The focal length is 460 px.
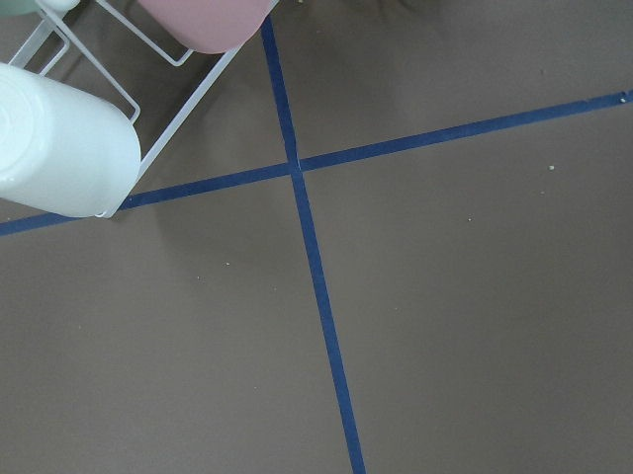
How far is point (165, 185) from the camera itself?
0.365m

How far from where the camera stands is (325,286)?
364mm

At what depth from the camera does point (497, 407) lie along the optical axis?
363 millimetres

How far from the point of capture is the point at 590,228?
362mm

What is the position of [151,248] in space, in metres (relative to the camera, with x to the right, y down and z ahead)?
(-0.131, 0.007, 0.365)

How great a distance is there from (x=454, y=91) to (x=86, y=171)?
272mm

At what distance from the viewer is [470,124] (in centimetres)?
36.2

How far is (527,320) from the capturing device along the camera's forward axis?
363 millimetres

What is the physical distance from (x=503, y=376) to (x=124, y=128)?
326 mm

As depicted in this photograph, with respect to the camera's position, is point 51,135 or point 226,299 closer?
point 51,135

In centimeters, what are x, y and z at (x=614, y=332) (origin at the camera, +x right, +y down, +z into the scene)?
(23.5, 7.3, 36.2)

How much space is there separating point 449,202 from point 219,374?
0.228 metres

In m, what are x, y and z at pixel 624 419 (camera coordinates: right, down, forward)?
(0.244, 0.143, 0.362)

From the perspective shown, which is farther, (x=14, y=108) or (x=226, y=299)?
(x=226, y=299)

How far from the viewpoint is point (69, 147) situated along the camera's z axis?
8.62 inches

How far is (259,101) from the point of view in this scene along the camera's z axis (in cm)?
36.4

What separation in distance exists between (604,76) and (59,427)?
0.515m

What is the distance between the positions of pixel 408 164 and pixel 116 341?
27.1 cm

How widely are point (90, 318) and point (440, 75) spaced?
1.107 ft

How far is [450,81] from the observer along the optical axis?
0.362 meters

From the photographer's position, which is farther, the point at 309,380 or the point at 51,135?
the point at 309,380
